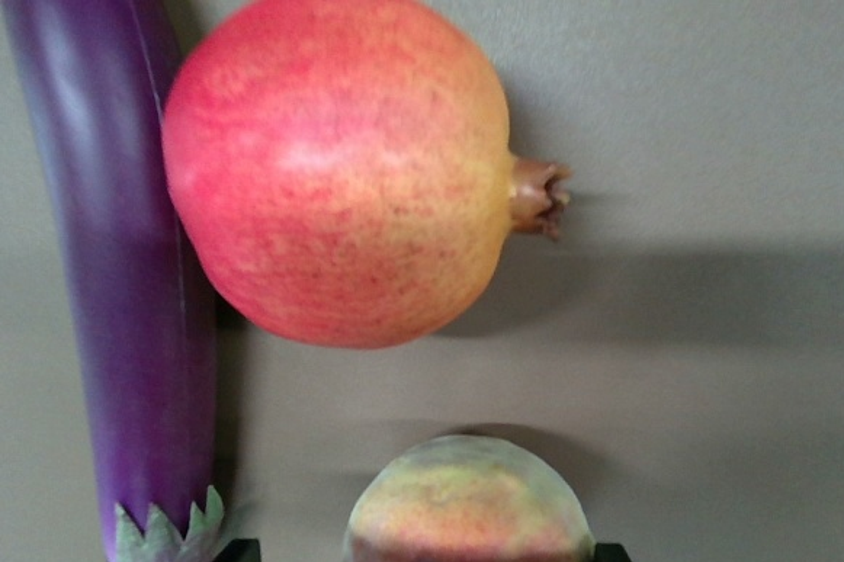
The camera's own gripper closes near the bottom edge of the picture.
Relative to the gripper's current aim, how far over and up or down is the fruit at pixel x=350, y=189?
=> Needs 1.0 cm to the left and 9.5 cm up to point at the fruit at pixel x=350, y=189.
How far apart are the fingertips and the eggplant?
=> approx 15.8 cm
